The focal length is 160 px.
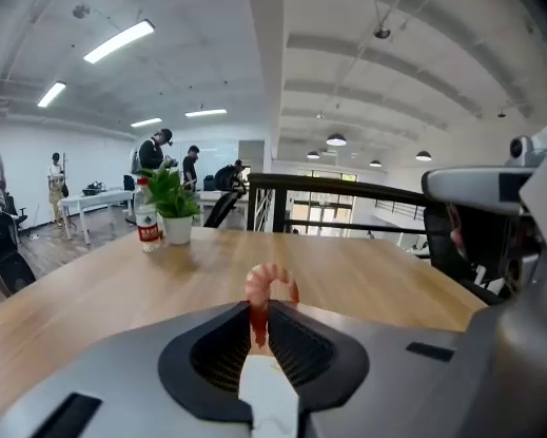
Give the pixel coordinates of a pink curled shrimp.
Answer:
[267, 287]

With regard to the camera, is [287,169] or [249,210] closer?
[249,210]

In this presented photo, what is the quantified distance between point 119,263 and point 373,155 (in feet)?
28.843

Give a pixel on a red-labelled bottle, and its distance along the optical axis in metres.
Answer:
(145, 215), 0.366 metres

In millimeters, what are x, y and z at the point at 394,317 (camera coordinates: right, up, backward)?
(237, -184, -239)

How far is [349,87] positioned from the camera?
3441 mm

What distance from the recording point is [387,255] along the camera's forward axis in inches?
20.54

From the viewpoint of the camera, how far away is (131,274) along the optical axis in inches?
10.96

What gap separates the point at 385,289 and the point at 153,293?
514 millimetres

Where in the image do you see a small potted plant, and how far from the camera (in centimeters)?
(175, 211), 44.3 centimeters

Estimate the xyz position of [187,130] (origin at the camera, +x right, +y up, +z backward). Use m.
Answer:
(-3.111, 3.311, -4.939)

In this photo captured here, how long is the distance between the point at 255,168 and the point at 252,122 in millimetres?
1570

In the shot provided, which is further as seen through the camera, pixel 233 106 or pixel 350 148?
pixel 350 148

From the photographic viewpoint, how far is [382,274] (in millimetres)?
394

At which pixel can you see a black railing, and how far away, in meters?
(344,187), 0.781 meters

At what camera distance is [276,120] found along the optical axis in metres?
2.846

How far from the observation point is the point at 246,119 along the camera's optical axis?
4.865m

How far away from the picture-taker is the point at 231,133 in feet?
16.613

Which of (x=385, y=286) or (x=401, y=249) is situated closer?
(x=385, y=286)

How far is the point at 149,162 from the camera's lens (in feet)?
5.804

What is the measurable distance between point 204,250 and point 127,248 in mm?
272
